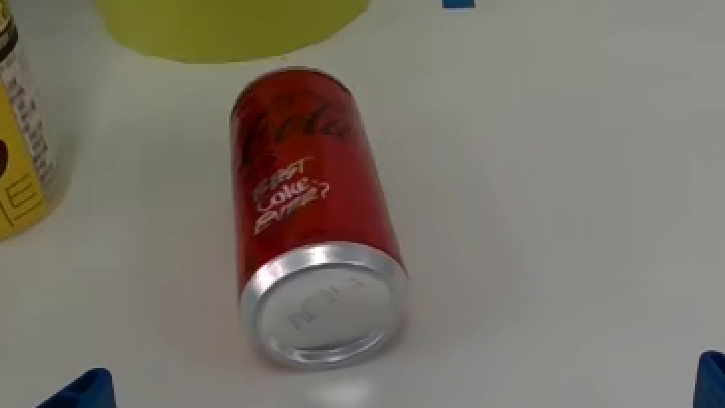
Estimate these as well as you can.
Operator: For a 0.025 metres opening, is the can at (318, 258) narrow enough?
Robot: no
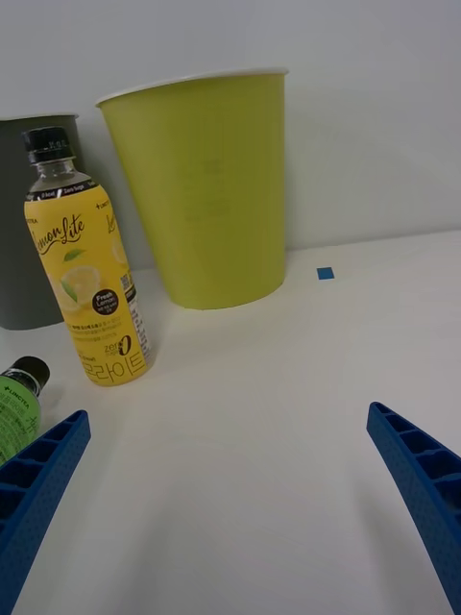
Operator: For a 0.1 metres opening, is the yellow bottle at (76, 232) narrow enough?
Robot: yes
